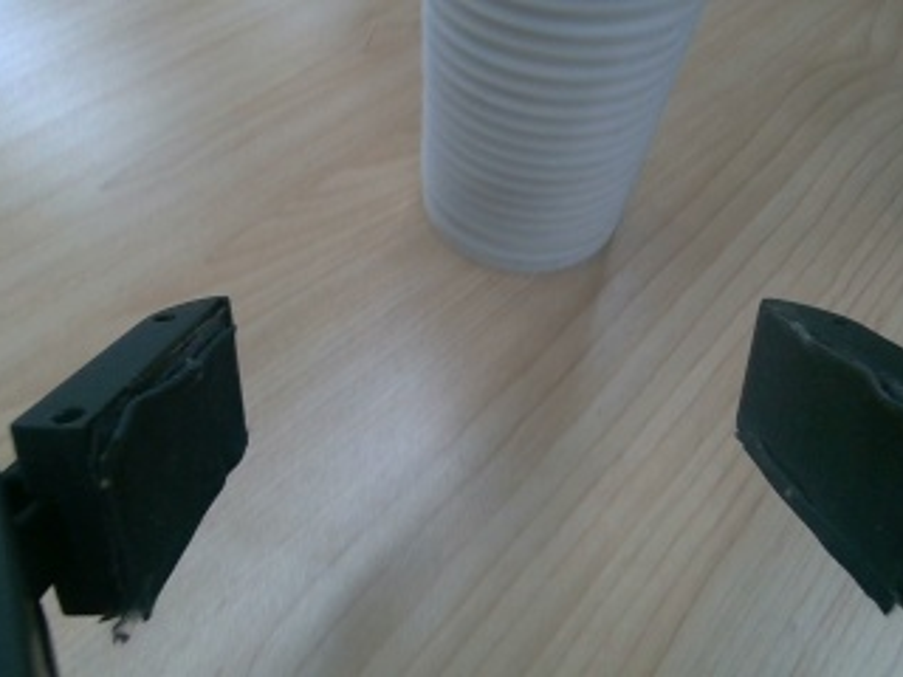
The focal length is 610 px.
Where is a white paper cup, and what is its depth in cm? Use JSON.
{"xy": [551, 71], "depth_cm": 14.5}
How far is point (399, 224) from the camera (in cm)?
21.7
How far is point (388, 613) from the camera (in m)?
0.151
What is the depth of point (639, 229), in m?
0.219
